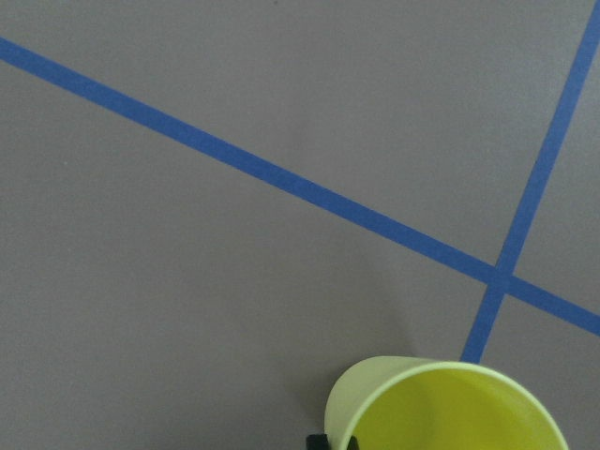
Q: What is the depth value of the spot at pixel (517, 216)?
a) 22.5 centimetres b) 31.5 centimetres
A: a
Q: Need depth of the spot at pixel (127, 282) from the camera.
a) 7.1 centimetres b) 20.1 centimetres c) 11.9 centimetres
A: b
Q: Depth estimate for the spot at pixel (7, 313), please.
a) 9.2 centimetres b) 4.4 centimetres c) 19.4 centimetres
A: c
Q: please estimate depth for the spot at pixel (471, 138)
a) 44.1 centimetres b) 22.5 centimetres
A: b
